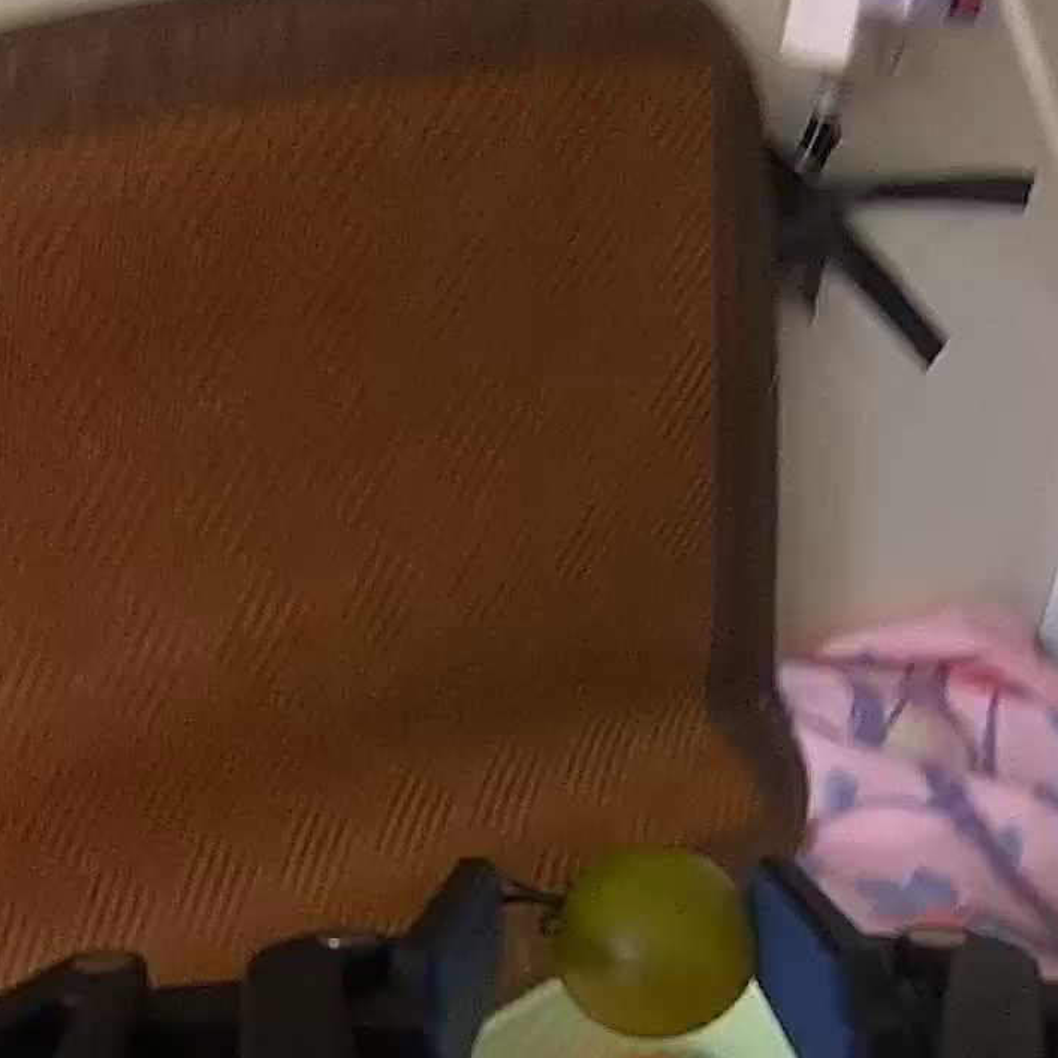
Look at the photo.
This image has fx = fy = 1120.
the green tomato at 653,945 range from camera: 14.2 cm
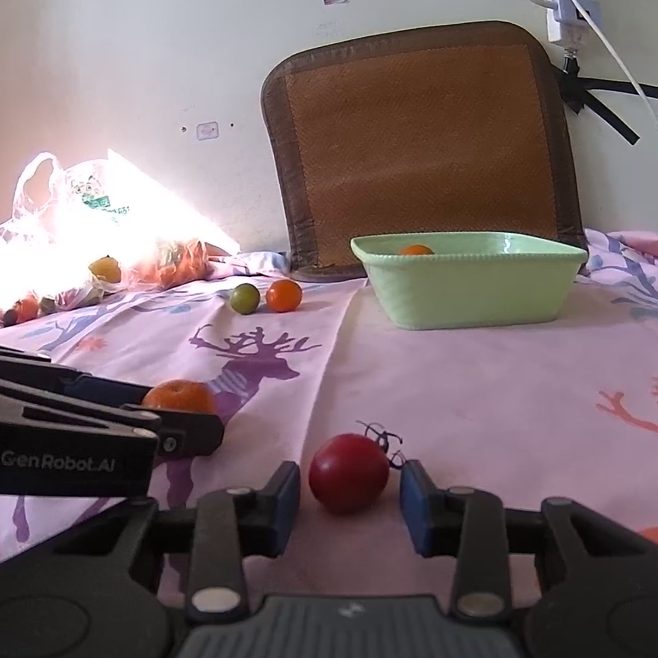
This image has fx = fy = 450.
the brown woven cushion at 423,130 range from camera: 49.6 cm
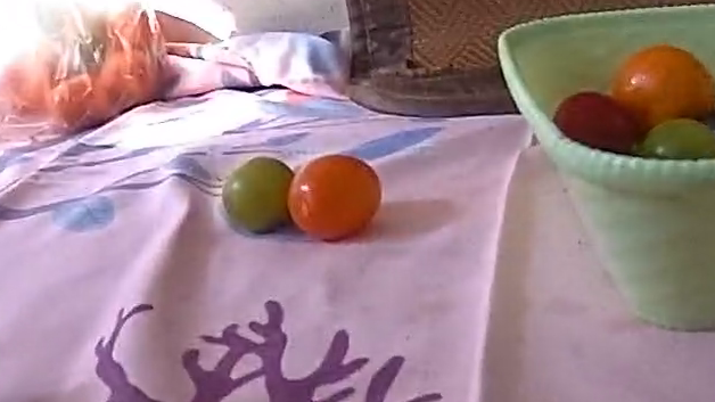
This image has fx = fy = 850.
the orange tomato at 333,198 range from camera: 27.7 cm
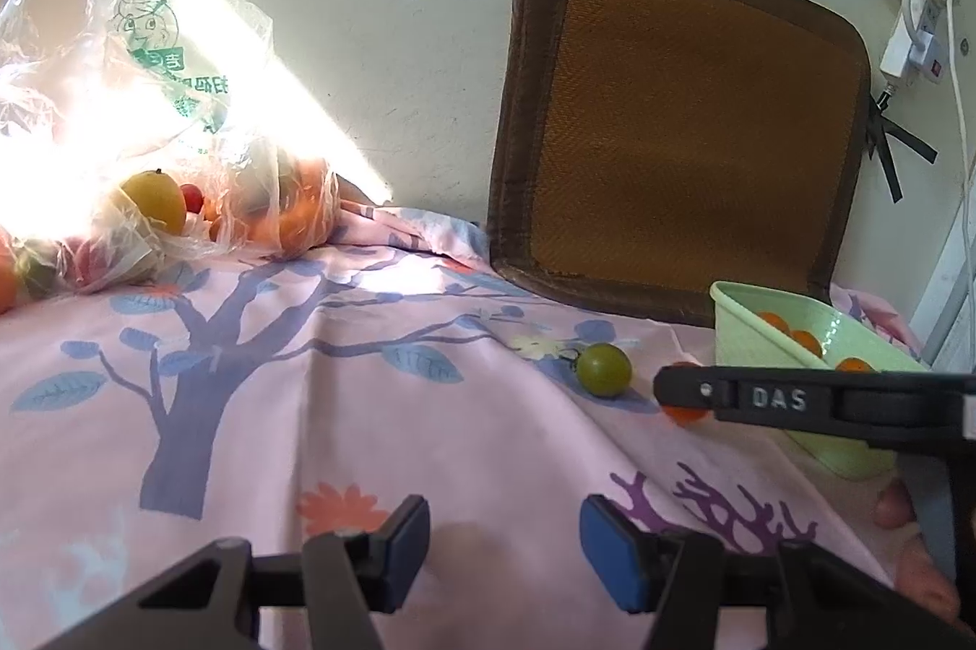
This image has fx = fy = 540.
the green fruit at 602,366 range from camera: 25.2 cm
